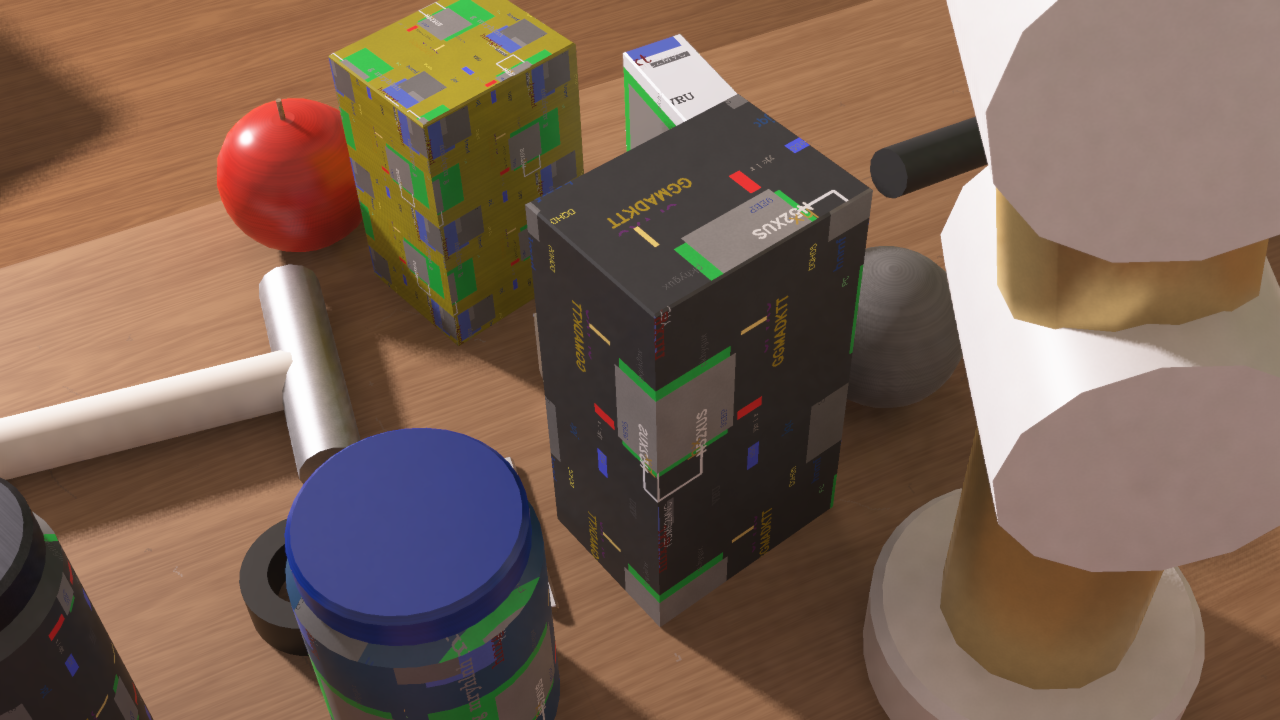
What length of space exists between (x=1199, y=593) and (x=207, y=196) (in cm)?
157.5

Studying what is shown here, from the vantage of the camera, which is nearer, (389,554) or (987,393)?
(987,393)

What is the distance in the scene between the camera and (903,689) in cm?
49.6

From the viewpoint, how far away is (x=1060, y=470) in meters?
0.380

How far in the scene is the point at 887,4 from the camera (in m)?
0.819

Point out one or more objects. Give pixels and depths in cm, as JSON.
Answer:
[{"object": "ball", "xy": [902, 330], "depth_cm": 57.2}, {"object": "hammer", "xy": [209, 395], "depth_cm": 60.1}]

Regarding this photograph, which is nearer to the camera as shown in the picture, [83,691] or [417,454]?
[83,691]

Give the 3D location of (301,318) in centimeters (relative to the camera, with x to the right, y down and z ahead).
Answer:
(-14.4, -1.8, 62.5)

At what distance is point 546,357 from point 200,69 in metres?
1.729

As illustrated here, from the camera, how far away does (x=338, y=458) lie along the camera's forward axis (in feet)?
1.523

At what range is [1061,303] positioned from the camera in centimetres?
36.6

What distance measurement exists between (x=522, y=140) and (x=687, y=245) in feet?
0.579

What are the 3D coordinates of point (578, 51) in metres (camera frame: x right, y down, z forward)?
(-0.088, -0.439, 2.093)

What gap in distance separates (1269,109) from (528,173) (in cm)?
36.6

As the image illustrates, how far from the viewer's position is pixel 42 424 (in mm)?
590

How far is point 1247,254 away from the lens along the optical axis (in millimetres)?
354

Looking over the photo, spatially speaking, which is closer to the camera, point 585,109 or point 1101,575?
point 1101,575

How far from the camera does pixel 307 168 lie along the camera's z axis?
646 mm
